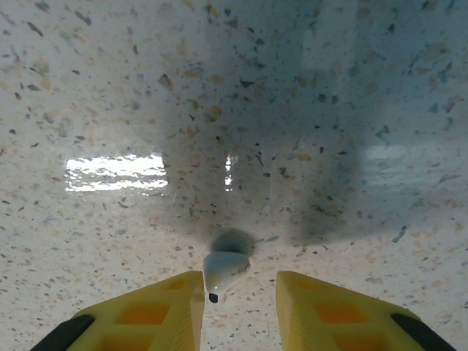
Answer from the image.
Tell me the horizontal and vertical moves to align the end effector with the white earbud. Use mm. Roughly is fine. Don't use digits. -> left by five millimetres, up by four millimetres
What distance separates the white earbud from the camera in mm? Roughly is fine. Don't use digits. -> ninety-five millimetres
